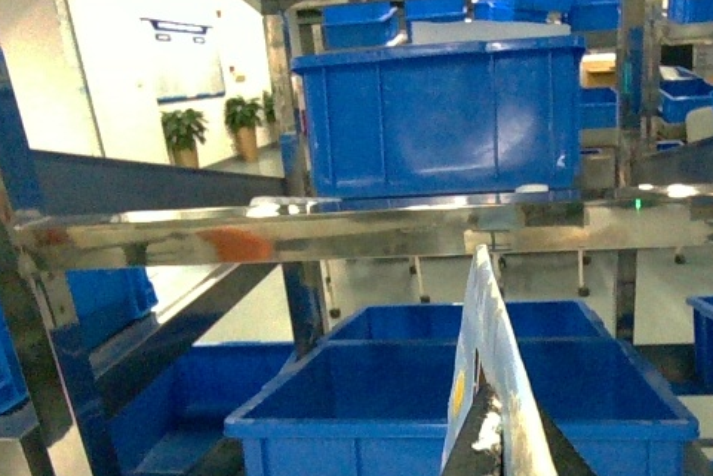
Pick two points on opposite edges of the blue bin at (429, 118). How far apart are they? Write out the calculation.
Real span ~ 32.3 cm
Edges: (309, 125), (577, 111)
Span in pixels = sqrt((577 - 309)**2 + (125 - 111)**2) = 268 px
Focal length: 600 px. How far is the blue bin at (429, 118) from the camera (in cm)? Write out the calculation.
Depth = focal length * real span / span in pixels = 600 * 32.3 / 268 = 72.3 cm
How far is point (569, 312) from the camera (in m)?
1.219
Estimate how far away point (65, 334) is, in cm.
52.1
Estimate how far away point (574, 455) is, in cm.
7.9
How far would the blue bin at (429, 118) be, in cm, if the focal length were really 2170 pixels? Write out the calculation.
Depth = focal length * real span / span in pixels = 2170 * 32.3 / 268 = 261.5 cm
